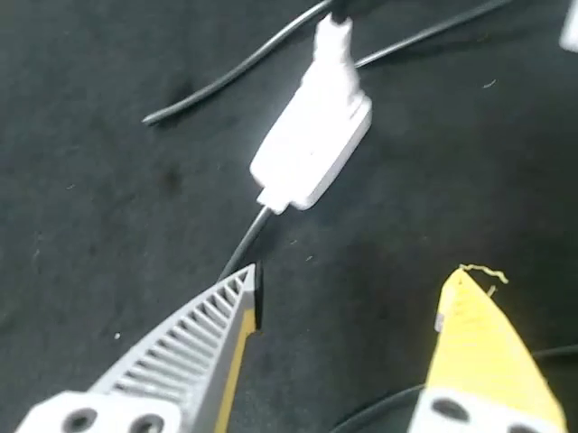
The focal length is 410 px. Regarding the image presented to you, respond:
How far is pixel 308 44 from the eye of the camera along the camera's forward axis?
197mm

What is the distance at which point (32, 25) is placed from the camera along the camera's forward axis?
0.243 metres

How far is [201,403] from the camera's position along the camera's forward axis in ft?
0.255

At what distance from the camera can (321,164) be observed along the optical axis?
0.159 meters

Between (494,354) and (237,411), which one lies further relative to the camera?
(237,411)

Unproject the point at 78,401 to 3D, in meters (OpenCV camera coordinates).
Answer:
(-0.036, 0.034, 0.073)

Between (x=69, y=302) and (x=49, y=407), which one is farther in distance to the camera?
(x=69, y=302)

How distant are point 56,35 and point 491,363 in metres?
0.264

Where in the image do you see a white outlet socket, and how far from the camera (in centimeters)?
[312,144], 15.9 centimeters

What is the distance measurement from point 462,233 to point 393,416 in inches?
2.83

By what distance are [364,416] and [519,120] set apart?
0.129 meters

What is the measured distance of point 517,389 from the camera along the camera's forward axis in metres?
0.083

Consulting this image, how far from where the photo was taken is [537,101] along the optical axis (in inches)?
6.52

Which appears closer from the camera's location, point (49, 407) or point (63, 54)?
point (49, 407)

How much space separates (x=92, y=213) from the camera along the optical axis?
0.650 feet

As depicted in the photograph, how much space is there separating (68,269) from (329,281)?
122mm

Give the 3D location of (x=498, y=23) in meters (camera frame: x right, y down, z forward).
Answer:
(0.095, -0.082, 0.179)

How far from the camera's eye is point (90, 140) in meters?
0.210
